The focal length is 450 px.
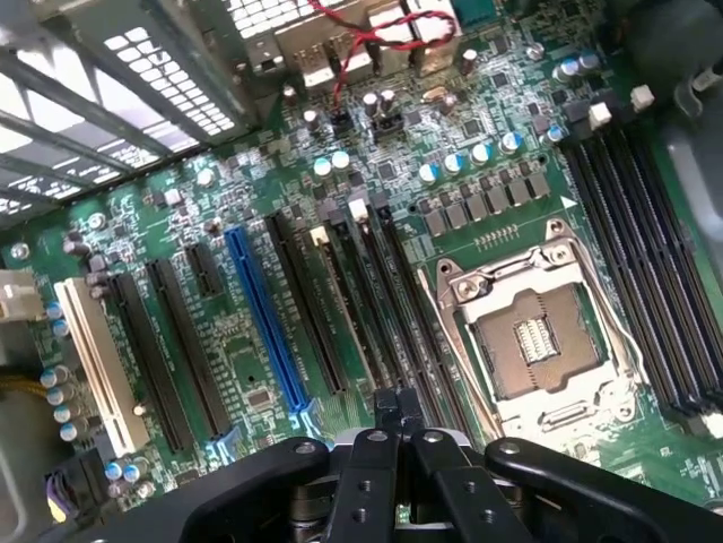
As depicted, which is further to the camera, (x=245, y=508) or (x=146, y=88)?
(x=146, y=88)

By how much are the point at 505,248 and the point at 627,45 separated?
0.11m

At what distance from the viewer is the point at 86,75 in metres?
0.13

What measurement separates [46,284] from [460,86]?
0.738 feet

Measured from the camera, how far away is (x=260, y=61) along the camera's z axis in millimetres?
190

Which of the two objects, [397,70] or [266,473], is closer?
[266,473]

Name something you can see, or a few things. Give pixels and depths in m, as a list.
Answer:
- green motherboard (260,372): 0.216 m
- square metal-framed CPU socket (531,339): 0.211 m

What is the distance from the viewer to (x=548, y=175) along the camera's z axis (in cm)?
21.2

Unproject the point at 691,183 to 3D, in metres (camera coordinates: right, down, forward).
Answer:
(0.156, -0.044, 0.207)

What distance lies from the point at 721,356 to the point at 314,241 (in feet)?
0.65

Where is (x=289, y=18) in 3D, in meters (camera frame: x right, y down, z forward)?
(-0.028, -0.102, 0.174)

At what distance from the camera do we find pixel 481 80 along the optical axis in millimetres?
213

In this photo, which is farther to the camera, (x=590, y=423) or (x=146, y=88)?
(x=590, y=423)

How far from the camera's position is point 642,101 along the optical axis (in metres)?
0.19

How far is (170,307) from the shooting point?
209 millimetres

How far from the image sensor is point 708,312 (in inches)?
8.10

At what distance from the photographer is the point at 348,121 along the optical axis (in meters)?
0.20

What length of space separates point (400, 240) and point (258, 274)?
0.07 meters
